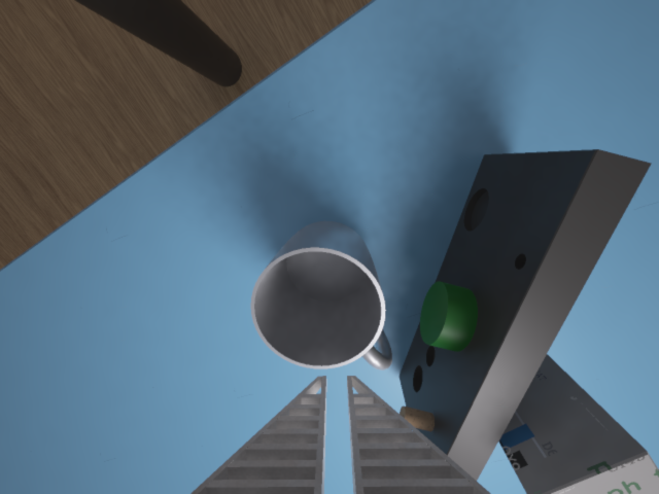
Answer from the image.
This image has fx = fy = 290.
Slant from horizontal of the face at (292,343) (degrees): 90
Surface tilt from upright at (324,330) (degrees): 1
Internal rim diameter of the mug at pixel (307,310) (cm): 7.0
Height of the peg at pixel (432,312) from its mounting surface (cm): 1.7
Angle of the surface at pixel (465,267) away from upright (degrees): 0
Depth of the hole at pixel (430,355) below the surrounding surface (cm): 0.6
